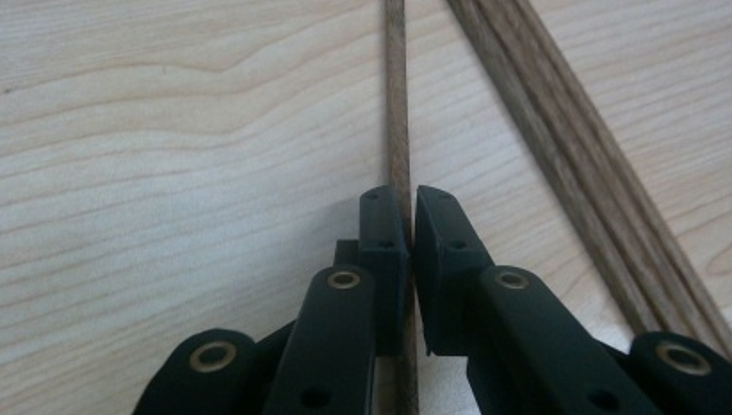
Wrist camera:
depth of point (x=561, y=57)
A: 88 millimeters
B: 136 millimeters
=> B
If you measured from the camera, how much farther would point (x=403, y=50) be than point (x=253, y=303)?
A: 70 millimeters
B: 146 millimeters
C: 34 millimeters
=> C
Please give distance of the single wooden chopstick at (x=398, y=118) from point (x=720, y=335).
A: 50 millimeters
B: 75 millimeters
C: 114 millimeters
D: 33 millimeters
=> C
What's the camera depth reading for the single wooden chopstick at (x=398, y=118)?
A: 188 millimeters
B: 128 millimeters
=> B
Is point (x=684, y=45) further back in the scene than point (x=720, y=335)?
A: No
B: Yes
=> B
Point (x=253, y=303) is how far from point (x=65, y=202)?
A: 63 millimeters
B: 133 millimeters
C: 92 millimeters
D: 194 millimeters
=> A
